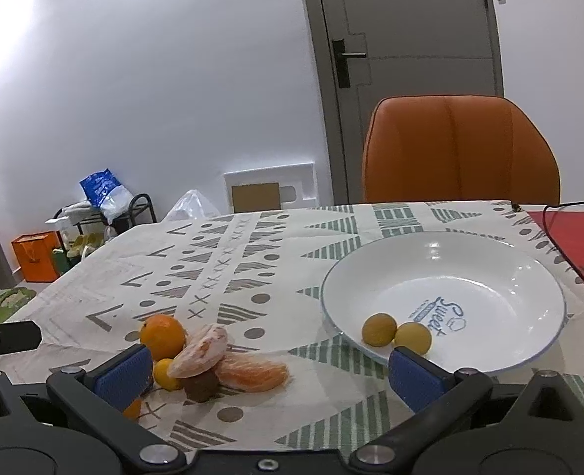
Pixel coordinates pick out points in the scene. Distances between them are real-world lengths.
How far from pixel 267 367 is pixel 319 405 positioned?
0.049 metres

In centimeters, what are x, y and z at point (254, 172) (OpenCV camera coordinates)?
(-18.4, -32.1, 180.1)

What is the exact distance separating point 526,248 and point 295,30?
4.986ft

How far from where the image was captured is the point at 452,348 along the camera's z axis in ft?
0.847

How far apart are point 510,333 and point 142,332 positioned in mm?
307

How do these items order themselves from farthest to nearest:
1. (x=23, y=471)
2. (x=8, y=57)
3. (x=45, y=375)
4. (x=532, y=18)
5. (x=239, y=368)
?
(x=8, y=57) → (x=532, y=18) → (x=45, y=375) → (x=239, y=368) → (x=23, y=471)

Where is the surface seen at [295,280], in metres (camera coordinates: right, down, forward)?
(0.004, 0.045, 0.387)

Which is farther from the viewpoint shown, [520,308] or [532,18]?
[532,18]

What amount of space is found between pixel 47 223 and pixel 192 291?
2.037 m

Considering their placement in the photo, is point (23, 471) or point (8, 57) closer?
point (23, 471)

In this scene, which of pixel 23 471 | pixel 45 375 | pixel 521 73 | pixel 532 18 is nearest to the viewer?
pixel 23 471

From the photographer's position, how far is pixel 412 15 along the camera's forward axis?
55.45 inches

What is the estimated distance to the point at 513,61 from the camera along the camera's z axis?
1.272 meters

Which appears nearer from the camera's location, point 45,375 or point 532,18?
point 45,375

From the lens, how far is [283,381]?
256 millimetres

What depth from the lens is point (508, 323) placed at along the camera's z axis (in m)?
0.265

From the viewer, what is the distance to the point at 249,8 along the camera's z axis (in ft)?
4.919

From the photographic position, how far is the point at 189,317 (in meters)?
0.347

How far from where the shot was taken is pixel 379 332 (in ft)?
0.870

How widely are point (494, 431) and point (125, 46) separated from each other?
2.098m

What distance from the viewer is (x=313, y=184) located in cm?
178.5

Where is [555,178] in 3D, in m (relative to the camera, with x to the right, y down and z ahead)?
(0.593, -0.141, 0.668)

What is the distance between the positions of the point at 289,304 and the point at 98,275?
30.4 centimetres
